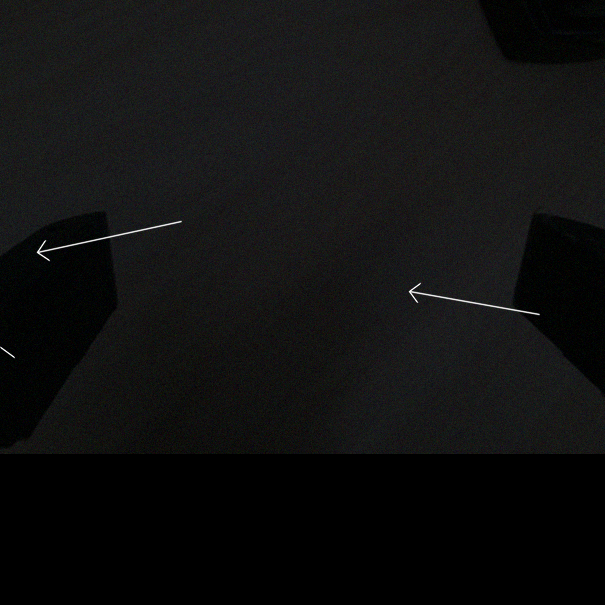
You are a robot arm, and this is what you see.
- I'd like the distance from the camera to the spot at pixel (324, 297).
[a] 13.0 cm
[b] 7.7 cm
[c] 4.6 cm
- [a]
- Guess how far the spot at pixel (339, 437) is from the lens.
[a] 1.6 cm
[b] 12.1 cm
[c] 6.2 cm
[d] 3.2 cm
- [b]
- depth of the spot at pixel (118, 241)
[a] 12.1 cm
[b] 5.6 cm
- [a]
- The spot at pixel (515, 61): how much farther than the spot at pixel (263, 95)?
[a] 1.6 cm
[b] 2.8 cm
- [b]
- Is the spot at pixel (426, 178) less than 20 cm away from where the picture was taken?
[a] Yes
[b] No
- [a]
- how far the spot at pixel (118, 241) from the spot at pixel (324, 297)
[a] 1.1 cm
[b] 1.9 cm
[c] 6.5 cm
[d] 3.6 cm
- [c]
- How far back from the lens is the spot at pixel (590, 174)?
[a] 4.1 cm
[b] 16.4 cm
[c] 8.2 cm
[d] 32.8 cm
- [b]
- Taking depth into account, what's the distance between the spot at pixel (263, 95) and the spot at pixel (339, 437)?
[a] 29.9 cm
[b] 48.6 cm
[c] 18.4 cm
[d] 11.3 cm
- [d]
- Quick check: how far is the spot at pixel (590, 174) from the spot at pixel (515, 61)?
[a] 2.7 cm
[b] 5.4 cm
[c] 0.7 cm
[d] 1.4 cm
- [b]
